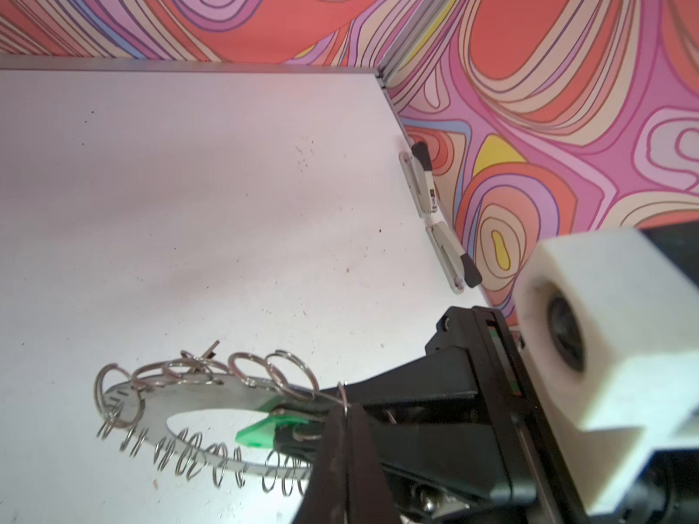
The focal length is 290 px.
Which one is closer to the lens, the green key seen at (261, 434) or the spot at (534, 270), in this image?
the spot at (534, 270)
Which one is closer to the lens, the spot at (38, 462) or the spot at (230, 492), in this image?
the spot at (38, 462)
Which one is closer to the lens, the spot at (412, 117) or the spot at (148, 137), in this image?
the spot at (148, 137)
